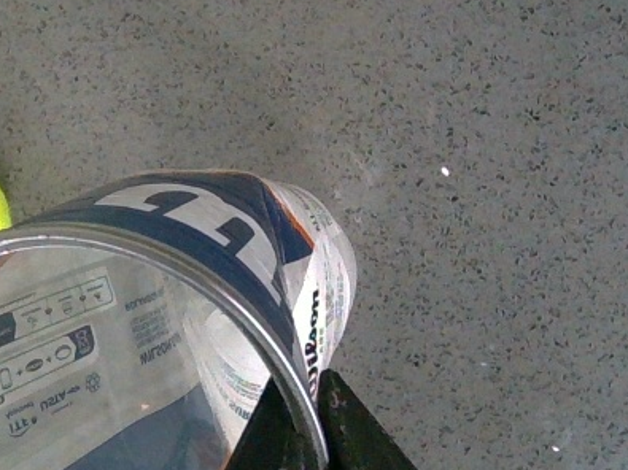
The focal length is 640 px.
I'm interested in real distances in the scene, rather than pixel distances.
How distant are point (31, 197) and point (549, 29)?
10.22 inches

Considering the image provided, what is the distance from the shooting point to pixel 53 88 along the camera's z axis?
0.314 m

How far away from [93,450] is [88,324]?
0.026m

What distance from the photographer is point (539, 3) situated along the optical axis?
0.907 ft

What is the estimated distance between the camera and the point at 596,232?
285mm

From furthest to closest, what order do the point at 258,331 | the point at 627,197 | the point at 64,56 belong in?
the point at 64,56, the point at 627,197, the point at 258,331

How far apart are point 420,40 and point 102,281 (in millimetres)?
199

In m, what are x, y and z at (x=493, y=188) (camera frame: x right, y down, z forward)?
(0.077, -0.020, 0.288)

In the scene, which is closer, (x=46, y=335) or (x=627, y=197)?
(x=46, y=335)

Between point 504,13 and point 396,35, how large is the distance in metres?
0.044

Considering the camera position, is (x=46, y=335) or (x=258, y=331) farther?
(x=46, y=335)

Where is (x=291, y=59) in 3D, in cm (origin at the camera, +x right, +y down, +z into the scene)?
(-1.1, -8.0, 29.4)

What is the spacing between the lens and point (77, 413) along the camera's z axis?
125 mm

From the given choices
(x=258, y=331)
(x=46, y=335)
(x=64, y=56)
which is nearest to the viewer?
(x=258, y=331)

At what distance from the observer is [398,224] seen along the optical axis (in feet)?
0.971

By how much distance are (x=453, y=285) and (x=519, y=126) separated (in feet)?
0.243

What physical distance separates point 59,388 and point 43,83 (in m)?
0.237

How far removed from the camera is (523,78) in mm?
281

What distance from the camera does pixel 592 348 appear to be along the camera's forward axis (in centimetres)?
29.2

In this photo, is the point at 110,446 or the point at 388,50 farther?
the point at 388,50

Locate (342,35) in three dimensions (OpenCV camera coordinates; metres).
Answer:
(0.012, -0.088, 0.289)

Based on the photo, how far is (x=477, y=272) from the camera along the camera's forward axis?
294mm

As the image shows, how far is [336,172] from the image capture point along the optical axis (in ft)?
0.977
